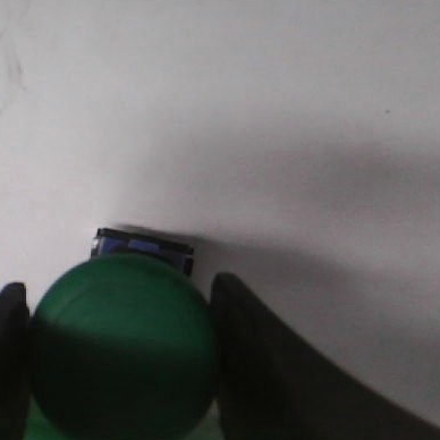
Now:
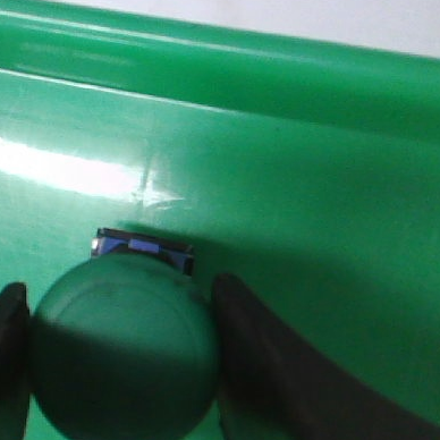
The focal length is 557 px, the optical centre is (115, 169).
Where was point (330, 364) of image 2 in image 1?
on the gripper
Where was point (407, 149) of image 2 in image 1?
out of view
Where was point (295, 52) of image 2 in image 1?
out of view
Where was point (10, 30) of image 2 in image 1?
out of view
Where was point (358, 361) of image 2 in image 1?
out of view
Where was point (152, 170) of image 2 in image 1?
out of view
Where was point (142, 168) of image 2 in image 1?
out of view
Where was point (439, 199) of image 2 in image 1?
out of view
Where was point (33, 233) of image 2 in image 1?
out of view
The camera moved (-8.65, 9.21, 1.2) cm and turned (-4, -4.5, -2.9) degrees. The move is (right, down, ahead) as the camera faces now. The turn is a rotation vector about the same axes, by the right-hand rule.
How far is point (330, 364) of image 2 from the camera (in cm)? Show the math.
Match in image 1: it moves with the camera, so can't triangulate
Estimated depth ≈ 7.9 cm
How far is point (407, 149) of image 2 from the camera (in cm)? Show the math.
Match in image 1: out of view, so can't triangulate
Estimated depth ≈ 17.8 cm
